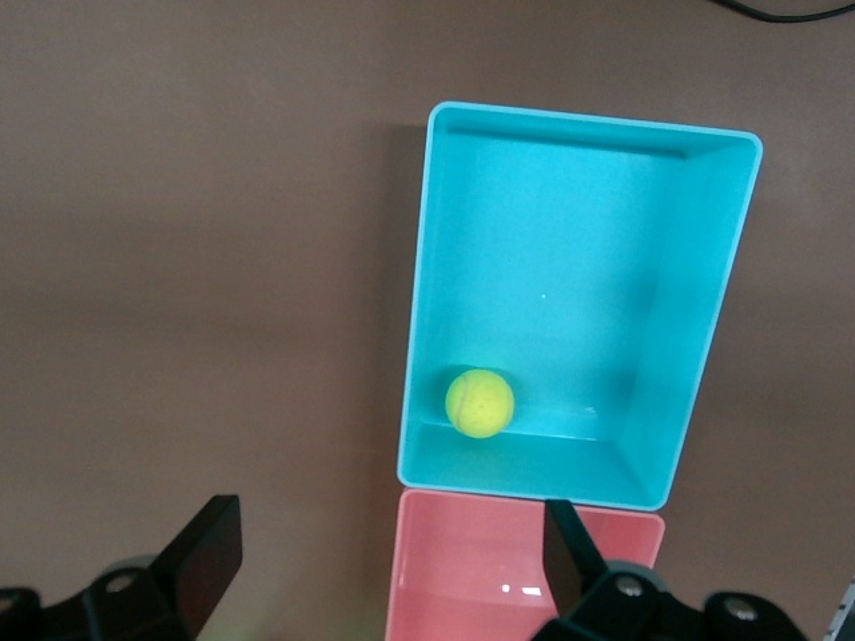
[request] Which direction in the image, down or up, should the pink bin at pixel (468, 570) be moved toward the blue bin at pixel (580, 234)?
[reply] up
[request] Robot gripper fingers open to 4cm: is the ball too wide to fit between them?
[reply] yes
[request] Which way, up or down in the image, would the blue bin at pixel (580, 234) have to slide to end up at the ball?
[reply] down
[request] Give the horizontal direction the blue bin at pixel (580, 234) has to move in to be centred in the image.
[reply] left
